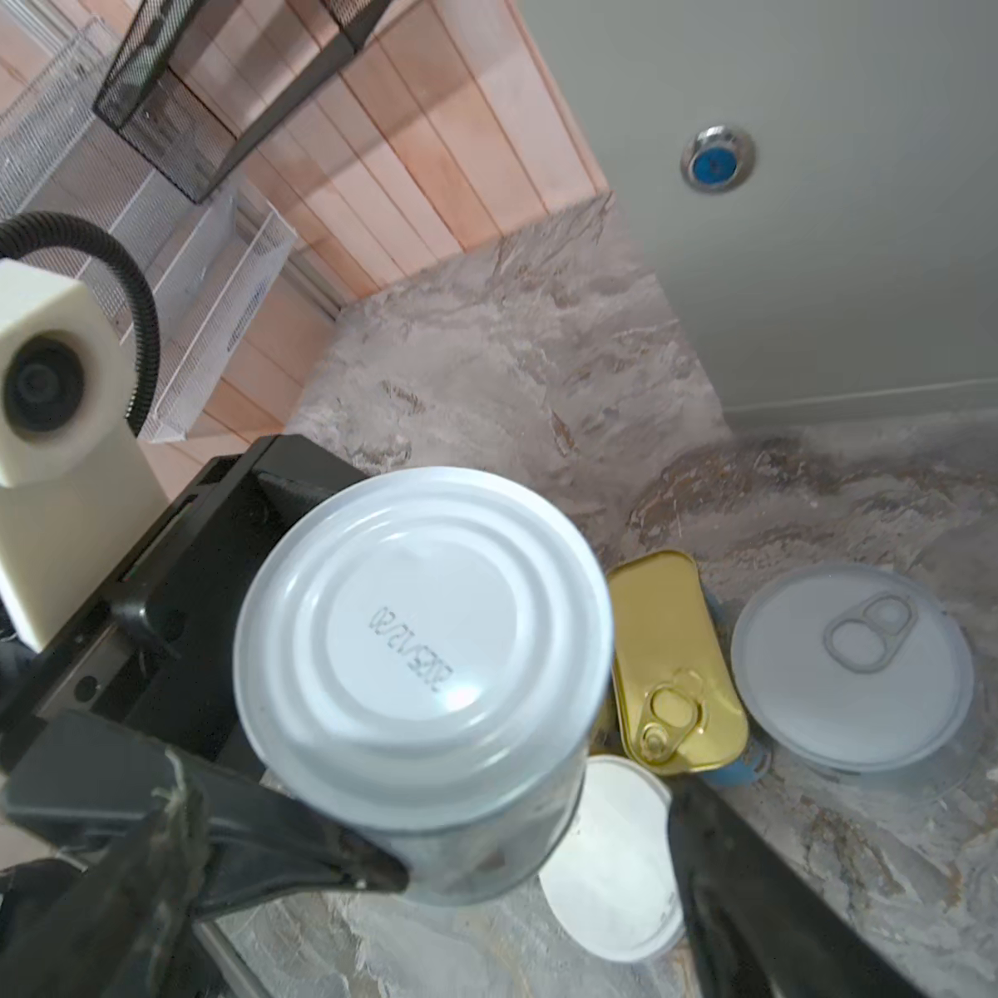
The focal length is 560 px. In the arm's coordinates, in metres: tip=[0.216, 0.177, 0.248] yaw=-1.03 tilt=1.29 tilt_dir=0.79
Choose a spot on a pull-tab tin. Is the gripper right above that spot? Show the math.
Pull-tab tin: at (855, 659)
Spot straight below the gripper: (426, 806)
Offset right in the image ≈ 0.065 m
Offset up in the image ≈ 0.067 m
Image right, in the arm's axes = (cos(yaw), sin(yaw)) = (cos(-1.03), sin(-1.03)) = (0.515, -0.857)
Image up, in the arm's axes = (-sin(yaw), cos(yaw)) = (0.857, 0.515)
Move = offset right × image right + offset up × image up = 0.065 × (0.515, -0.857) + 0.067 × (0.857, 0.515) = (0.091, -0.021) m
Goal = tip + move = (0.216, 0.177) + (0.091, -0.021) = (0.307, 0.156) m
Length of the move = √(0.091² + (-0.021)²) = 0.093 m
Lined up (within 0.02 m)? 0.093 ≥ 0.02, so no
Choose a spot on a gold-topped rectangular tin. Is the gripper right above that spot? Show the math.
Gold-topped rectangular tin: at (675, 666)
Spot straight below the gripper: (426, 806)
Offset right in the image ≈ -0.003 m
Offset up in the image ≈ 0.090 m
Image right, in the arm's axes = (cos(yaw), sin(yaw)) = (cos(-1.03), sin(-1.03)) = (0.515, -0.857)
Image up, in the arm's axes = (-sin(yaw), cos(yaw)) = (0.857, 0.515)
Move = offset right × image right + offset up × image up = -0.003 × (0.515, -0.857) + 0.090 × (0.857, 0.515) = (0.076, 0.049) m
Goal = tip + move = (0.216, 0.177) + (0.076, 0.049) = (0.292, 0.226) m
Length of the move = √(0.076² + 0.049²) = 0.090 m
Lined up (within 0.02 m)? 0.090 ≥ 0.02, so no
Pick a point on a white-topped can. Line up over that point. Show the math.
White-topped can: at (610, 855)
Spot straight below the gripper: (426, 806)
Offset right in the image ≈ -0.040 m, ignoring height (the point only appears right of the landing spot because of the viewpoint)
Offset up in the image ≈ 0.018 m, ignoring height (the point only appears below the landing spot because of the viewpoint)
Image right, in the arm's axes = (cos(yaw), sin(yaw)) = (cos(-1.03), sin(-1.03)) = (0.515, -0.857)
Image up, in the arm's axes = (-sin(yaw), cos(yaw)) = (0.857, 0.515)
Move = offset right × image right + offset up × image up = -0.040 × (0.515, -0.857) + 0.018 × (0.857, 0.515) = (-0.005, 0.044) m
Goal = tip + move = (0.216, 0.177) + (-0.005, 0.044) = (0.211, 0.221) m
Length of the move = √((-0.005)² + 0.044²) = 0.044 m
Lined up already (within 0.02 m)? 0.044 ≥ 0.02, so no
